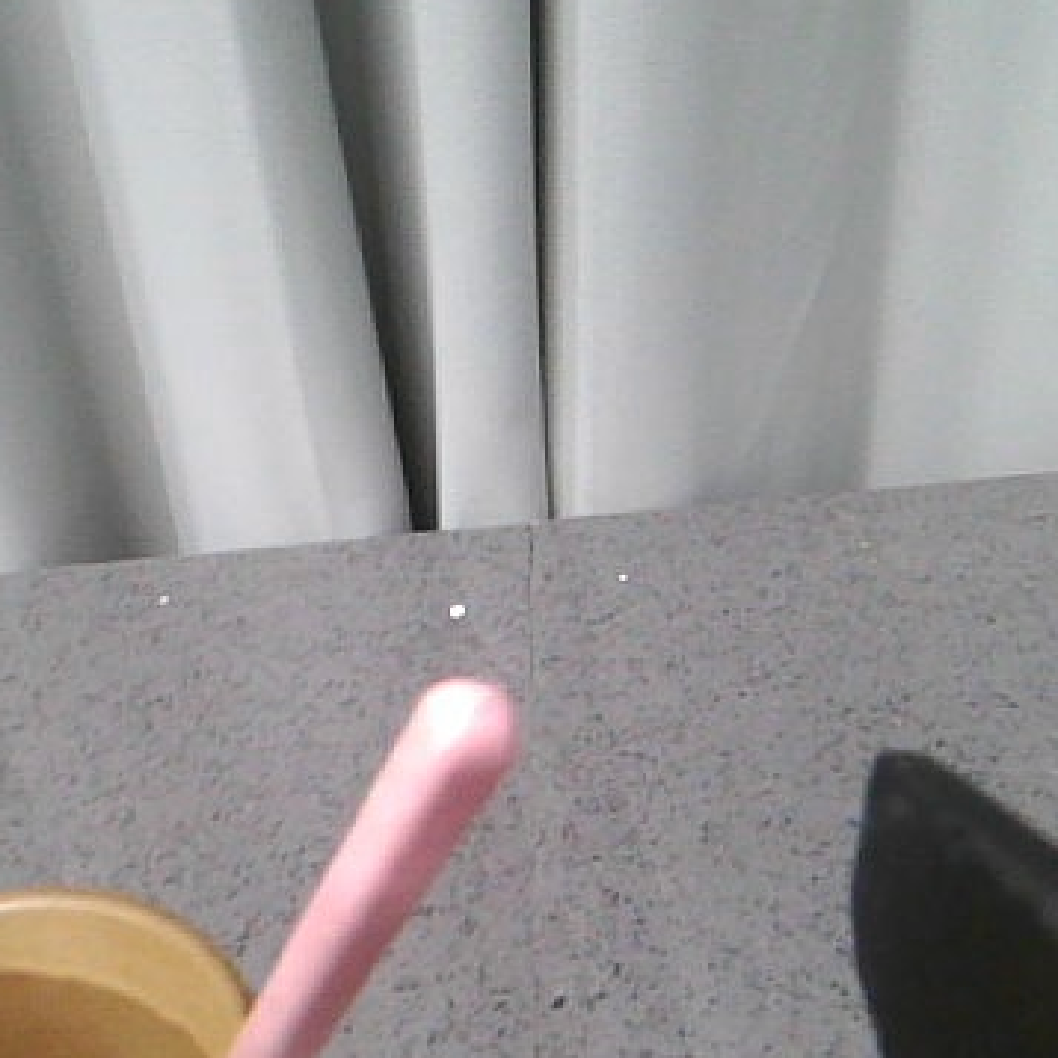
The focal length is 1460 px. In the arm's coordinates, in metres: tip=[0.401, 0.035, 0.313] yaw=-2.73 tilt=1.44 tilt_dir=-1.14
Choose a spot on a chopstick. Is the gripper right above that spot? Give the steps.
Chopstick: pixel (348, 940)
Where the gripper would land: (430, 878)
Gap right in the image: about -0.011 m
Gap up in the image: about 0.012 m (as if seen from straight overhead; perspective puts the point's pixel below the landing spot)
Image right, in the arm's axes = (cos(yaw), sin(yaw)) = (cos(-2.73), sin(-2.73)) = (-0.916, -0.400)
Image up, in the arm's axes = (-sin(yaw), cos(yaw)) = (0.400, -0.916)
Move = gap right * image right + gap up * image up = -0.011 * (-0.916, -0.400) + 0.012 * (0.400, -0.916) = (0.015, -0.007) m
Target = tip + move = (0.401, 0.035) + (0.015, -0.007) = (0.416, 0.028) m
Distance to move = sqrt(0.015^2 + (-0.007)^2) = 0.017 m
Lined up (within 0.02 m)? 0.017 < 0.02, so yes
